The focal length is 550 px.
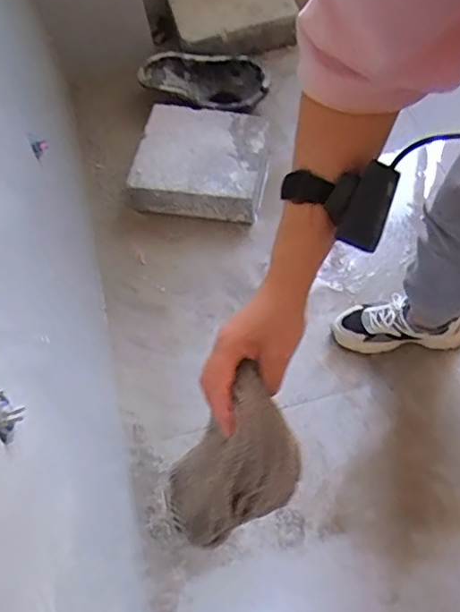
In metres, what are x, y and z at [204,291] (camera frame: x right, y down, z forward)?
(-0.058, -0.034, 1.241)

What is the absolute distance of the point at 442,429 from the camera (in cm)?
106.1

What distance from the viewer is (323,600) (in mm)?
927

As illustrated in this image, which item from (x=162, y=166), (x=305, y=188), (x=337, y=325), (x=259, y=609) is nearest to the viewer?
(x=305, y=188)

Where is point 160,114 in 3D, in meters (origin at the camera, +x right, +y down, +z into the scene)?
(-0.174, -0.478, 1.360)

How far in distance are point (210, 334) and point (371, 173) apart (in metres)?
0.804

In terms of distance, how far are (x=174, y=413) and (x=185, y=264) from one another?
1.178ft

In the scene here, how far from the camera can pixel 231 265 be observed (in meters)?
1.261

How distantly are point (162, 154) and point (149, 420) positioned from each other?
623mm

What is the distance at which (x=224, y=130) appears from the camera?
132.6cm

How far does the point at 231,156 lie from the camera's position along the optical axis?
1276 millimetres

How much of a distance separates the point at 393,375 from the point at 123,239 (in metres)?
0.698

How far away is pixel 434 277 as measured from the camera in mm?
895

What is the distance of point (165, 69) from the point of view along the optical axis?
1.492m

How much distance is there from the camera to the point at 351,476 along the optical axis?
1.011 m

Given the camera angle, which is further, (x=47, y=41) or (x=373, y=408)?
(x=47, y=41)

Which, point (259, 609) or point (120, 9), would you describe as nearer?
point (259, 609)

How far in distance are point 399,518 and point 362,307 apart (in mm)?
406

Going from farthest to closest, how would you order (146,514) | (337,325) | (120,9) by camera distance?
1. (120,9)
2. (337,325)
3. (146,514)

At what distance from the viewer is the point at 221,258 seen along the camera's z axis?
127.4cm

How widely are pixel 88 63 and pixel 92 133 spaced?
0.174m

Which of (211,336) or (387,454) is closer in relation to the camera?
(387,454)

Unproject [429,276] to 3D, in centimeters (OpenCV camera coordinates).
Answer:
(32.6, -4.9, 89.7)
